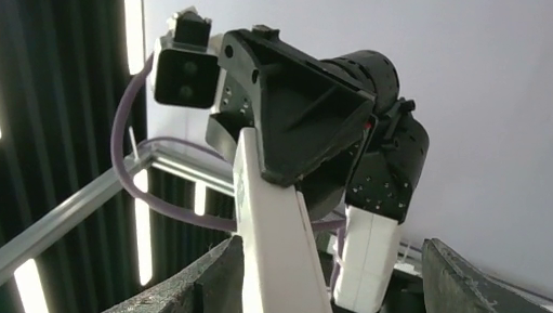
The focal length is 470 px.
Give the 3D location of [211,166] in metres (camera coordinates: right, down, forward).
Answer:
(-0.126, 0.021, 0.962)

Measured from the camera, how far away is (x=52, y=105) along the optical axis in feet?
7.713

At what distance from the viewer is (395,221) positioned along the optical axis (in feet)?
1.345

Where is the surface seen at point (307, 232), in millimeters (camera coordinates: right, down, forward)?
(13, 31, 188)

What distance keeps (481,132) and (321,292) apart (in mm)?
619

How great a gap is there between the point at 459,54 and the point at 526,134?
0.161 metres

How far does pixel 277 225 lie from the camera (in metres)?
0.187

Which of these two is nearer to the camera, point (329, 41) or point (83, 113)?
point (329, 41)

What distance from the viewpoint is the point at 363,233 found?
17.23 inches

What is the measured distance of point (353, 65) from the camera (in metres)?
0.332

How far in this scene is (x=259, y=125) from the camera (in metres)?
0.238

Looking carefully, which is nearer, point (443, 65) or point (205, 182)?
point (443, 65)

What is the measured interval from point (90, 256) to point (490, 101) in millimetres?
2961

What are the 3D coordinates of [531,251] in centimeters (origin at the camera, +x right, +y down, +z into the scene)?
(44.4, 16.6, 75.4)

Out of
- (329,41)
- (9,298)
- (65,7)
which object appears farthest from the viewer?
(9,298)

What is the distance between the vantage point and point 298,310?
153 mm

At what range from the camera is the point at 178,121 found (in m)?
0.966

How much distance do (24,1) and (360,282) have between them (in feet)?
6.803

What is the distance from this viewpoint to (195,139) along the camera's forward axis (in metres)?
0.969

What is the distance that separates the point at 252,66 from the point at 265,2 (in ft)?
1.699

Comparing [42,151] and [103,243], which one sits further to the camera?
[103,243]

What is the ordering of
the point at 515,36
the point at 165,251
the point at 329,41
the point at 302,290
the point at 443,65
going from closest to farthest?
the point at 302,290 → the point at 515,36 → the point at 443,65 → the point at 329,41 → the point at 165,251

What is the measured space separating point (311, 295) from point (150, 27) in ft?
2.614
